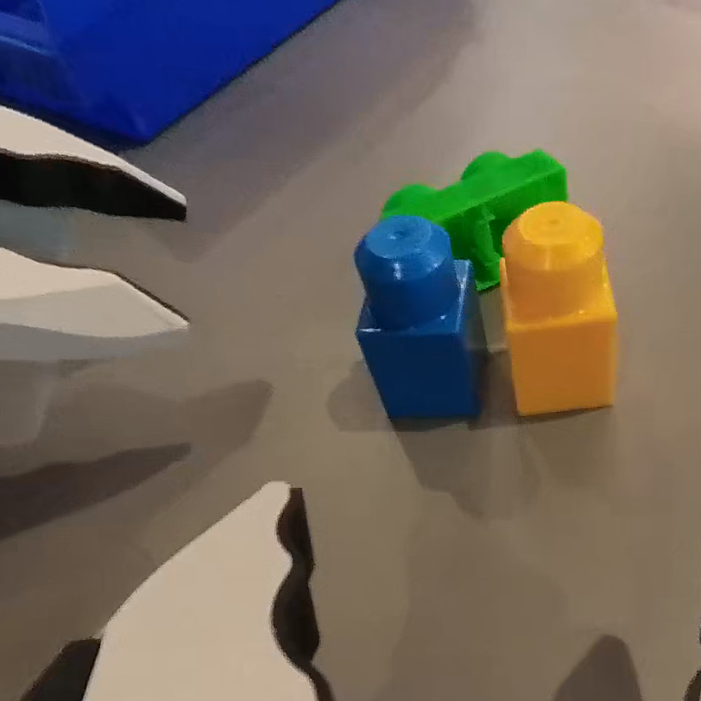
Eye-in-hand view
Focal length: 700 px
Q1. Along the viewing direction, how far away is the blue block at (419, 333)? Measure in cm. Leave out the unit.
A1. 20.8

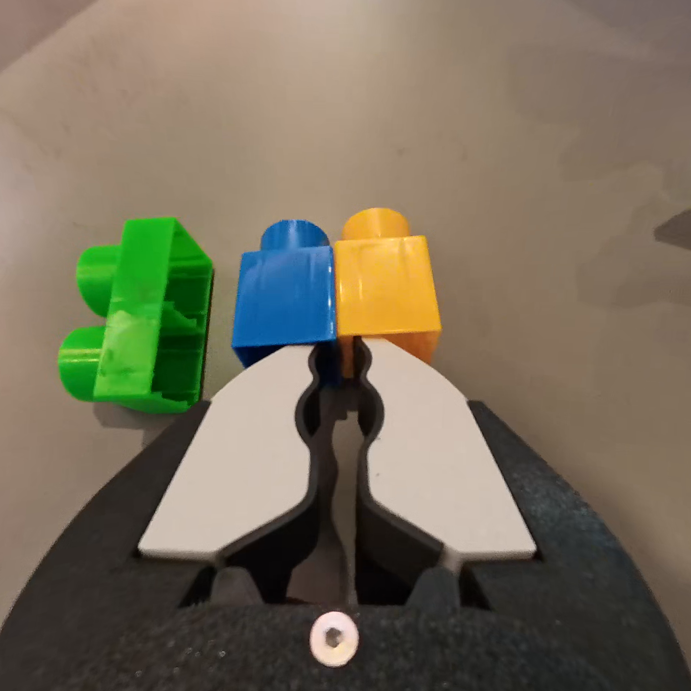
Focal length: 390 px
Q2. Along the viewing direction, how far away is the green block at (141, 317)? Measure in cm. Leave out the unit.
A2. 12.5

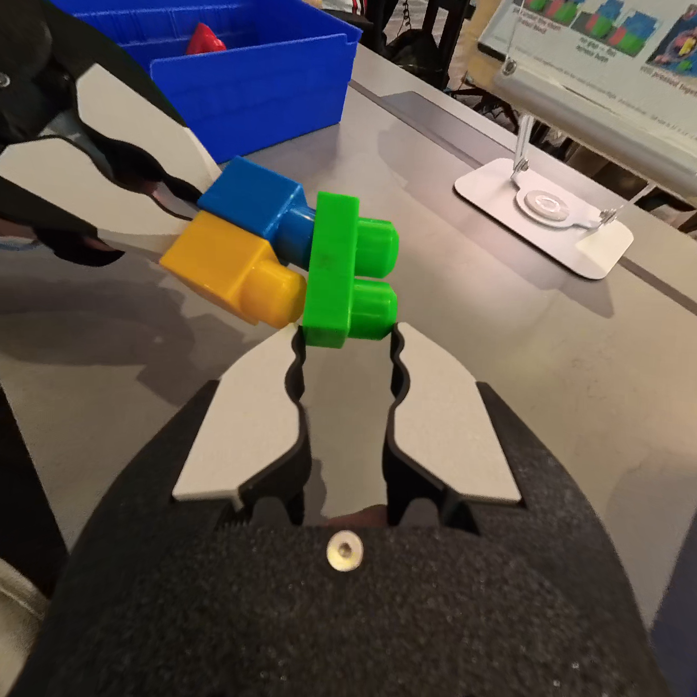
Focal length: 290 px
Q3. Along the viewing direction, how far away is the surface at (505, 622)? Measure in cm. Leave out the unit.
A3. 4.2

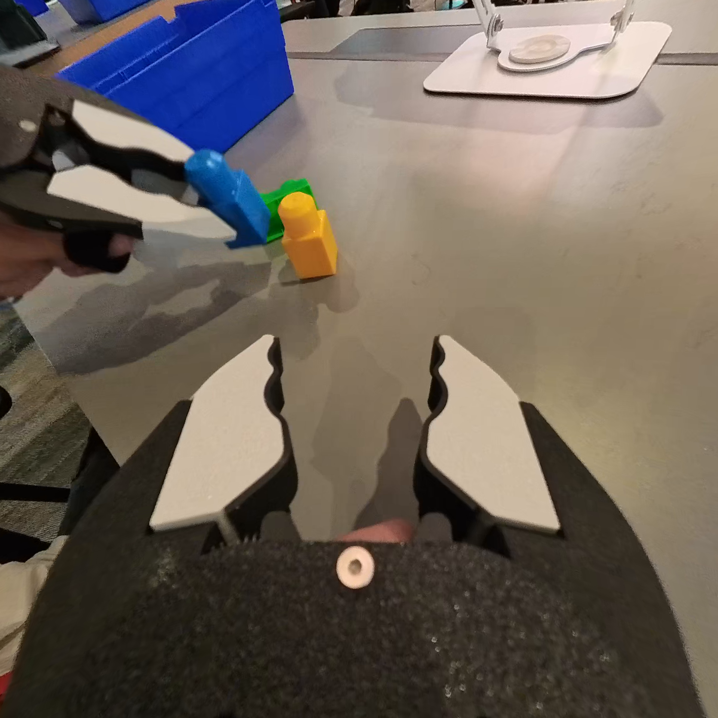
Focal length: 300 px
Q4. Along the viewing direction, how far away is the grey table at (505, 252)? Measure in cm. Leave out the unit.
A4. 22.3

